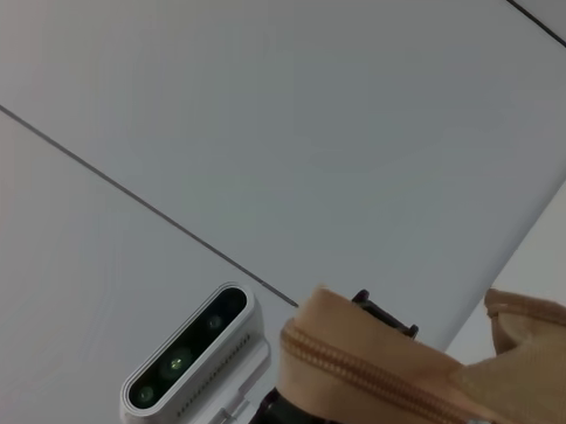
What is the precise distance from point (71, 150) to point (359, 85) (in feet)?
0.984

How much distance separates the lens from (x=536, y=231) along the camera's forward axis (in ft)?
2.474

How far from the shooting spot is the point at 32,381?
0.735 meters

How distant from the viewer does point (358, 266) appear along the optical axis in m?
0.765

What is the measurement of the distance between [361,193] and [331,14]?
189 mm

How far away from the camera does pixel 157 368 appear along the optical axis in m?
0.378

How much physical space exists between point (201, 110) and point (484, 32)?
0.311 m

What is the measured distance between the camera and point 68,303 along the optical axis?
0.729m

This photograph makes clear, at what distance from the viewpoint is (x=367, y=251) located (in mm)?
765

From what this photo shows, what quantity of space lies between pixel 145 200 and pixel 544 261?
1.330ft

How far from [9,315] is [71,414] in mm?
120

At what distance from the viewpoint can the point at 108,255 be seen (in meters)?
0.728

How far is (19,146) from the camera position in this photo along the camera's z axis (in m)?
0.703

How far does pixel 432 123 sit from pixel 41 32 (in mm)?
406

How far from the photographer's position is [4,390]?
28.83 inches

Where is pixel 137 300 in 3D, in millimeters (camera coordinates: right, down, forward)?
(-150, 92, 738)

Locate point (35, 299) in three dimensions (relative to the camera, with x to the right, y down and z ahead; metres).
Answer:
(-0.248, 0.088, 0.725)

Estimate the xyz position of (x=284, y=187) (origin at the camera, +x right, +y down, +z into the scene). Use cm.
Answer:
(0.2, -2.6, 74.3)
